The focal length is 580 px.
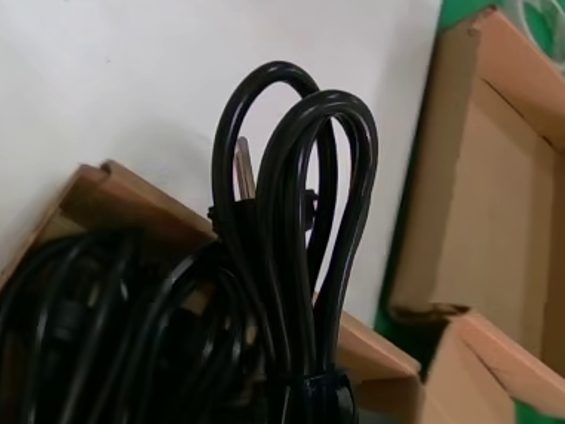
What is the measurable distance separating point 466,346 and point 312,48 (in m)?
0.202

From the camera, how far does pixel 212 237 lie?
230mm

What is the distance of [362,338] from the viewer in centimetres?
26.8

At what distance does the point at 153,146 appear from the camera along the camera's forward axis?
11.11 inches

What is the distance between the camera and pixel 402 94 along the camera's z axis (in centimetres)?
41.0

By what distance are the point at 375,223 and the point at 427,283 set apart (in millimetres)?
56

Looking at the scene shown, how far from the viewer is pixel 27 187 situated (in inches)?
9.51

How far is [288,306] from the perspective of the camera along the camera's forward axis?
150 millimetres

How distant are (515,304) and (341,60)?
0.229 meters

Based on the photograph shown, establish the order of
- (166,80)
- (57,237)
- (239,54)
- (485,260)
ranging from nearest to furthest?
(57,237)
(166,80)
(239,54)
(485,260)

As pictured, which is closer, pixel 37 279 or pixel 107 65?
pixel 37 279

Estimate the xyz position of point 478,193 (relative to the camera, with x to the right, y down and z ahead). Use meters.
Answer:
(0.149, -0.014, 0.445)

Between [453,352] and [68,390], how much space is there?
0.207m

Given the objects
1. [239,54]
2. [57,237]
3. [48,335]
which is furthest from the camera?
[239,54]

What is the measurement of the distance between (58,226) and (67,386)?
0.224ft

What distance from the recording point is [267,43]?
342mm

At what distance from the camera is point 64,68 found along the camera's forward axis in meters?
0.261

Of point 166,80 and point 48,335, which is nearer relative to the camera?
point 48,335

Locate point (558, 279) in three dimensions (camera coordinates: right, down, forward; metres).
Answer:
(0.224, 0.054, 0.477)

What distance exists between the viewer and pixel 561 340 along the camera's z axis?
1.480ft

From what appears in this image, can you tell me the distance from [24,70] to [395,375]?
22.7 cm

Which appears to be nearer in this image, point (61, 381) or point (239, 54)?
point (61, 381)

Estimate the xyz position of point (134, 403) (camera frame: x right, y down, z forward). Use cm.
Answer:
(-5.3, 6.8, 20.7)
